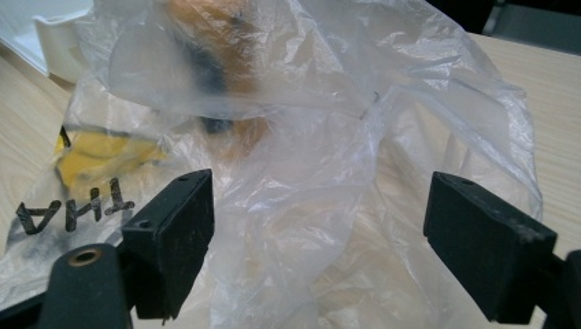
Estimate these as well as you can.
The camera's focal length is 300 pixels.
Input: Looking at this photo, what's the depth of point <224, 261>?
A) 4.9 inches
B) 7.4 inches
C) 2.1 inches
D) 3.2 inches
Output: B
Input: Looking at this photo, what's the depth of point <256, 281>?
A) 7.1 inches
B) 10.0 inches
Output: A
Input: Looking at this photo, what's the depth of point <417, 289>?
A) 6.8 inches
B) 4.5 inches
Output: A
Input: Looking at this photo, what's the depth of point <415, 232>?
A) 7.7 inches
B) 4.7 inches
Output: A
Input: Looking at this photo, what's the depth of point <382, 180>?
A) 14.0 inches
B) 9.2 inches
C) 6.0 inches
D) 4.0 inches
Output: B
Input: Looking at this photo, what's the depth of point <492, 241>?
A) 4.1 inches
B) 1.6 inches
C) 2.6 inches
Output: C
